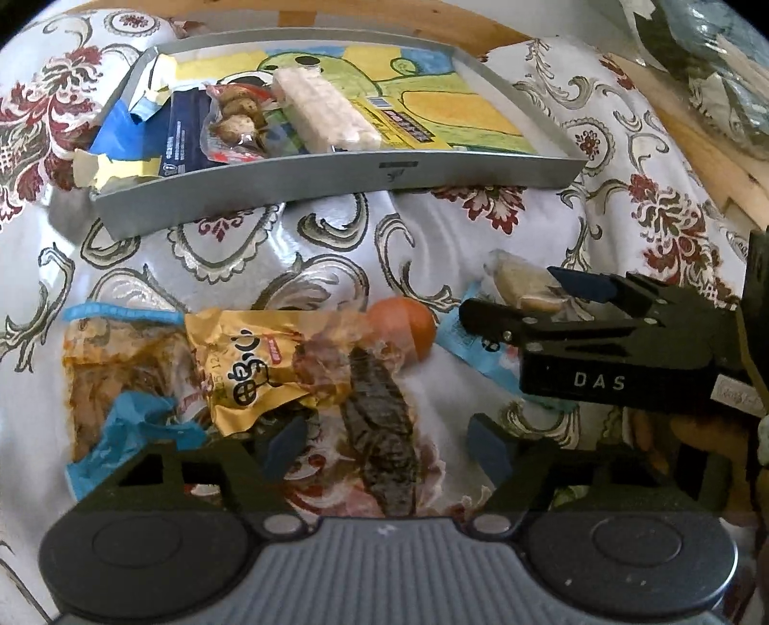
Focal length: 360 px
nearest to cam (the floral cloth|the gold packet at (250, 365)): The gold packet.
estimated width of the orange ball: 36 millimeters.
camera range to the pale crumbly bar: 184 millimeters.
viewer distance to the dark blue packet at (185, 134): 170 millimeters.
